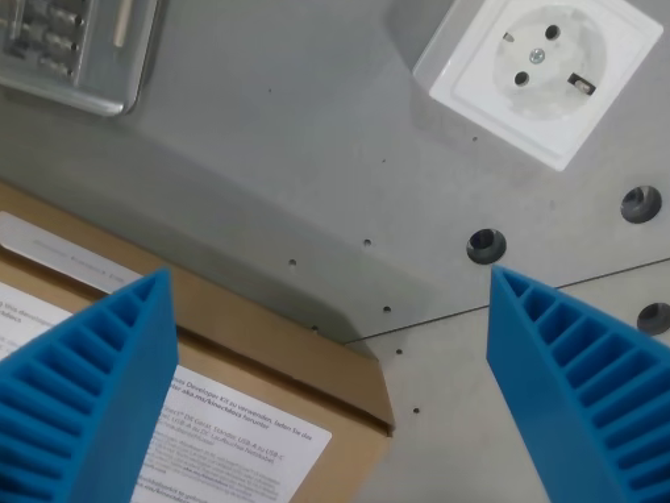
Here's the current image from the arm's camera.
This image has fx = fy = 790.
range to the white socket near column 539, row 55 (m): 0.30
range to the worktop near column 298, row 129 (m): 0.35
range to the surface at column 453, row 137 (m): 0.35
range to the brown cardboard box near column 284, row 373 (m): 0.33
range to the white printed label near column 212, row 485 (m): 0.35
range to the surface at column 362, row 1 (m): 0.33
